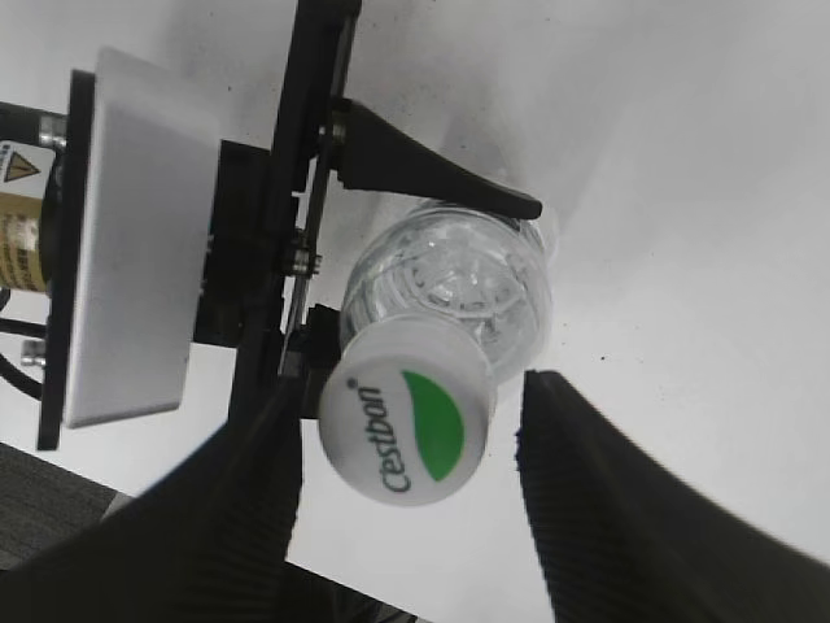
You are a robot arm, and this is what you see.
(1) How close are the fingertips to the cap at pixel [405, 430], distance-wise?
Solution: around 1.6 centimeters
